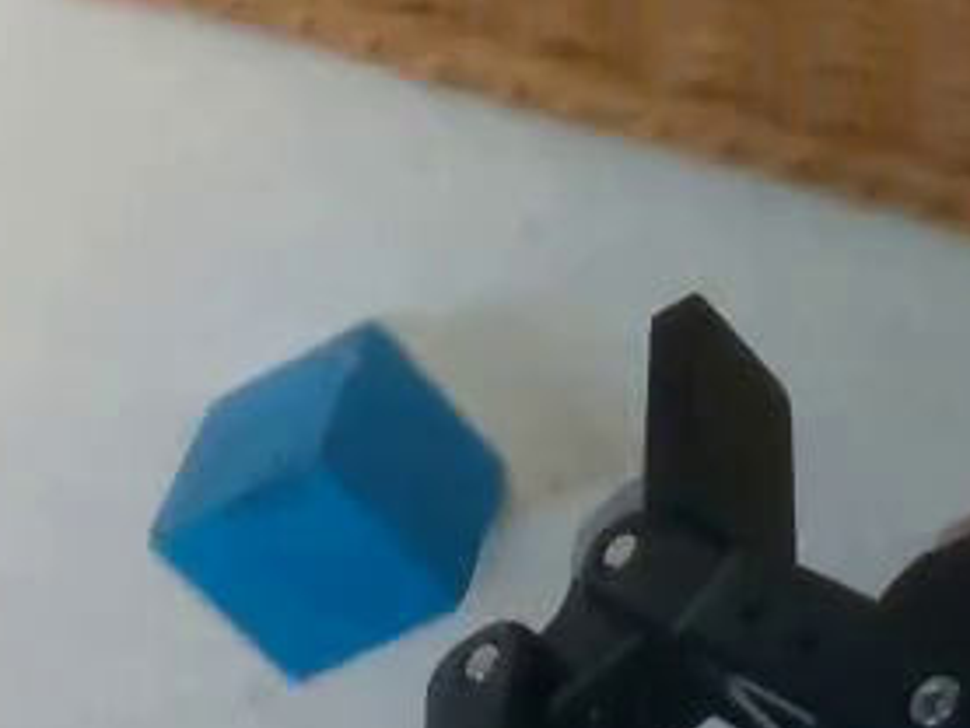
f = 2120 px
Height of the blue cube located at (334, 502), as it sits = 5.1 centimeters
